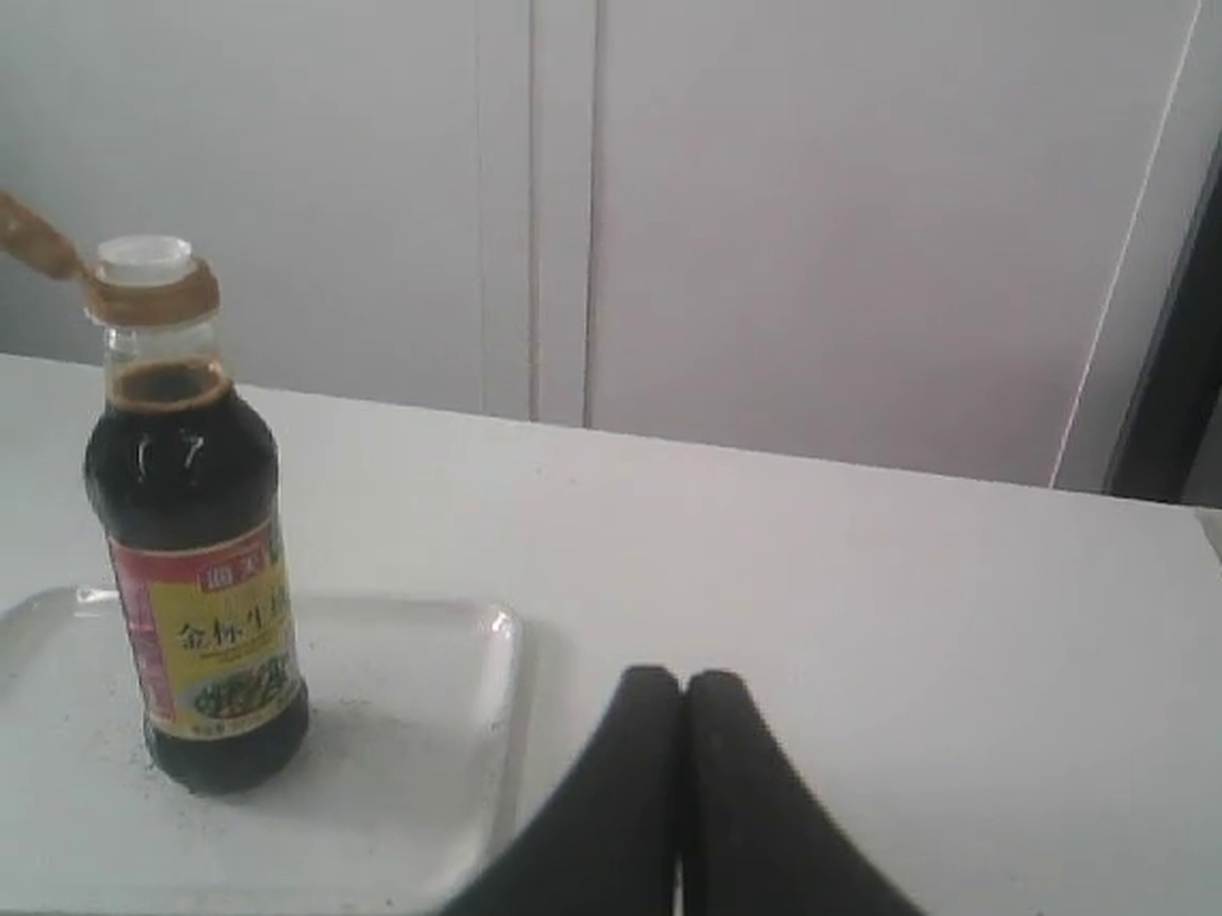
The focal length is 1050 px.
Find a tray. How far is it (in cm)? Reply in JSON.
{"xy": [377, 822], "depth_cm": 45.2}
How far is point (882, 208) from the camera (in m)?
1.065
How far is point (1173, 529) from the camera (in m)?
0.696
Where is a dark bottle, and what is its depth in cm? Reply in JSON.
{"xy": [182, 471], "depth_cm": 38.1}
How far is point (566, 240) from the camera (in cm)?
114.7
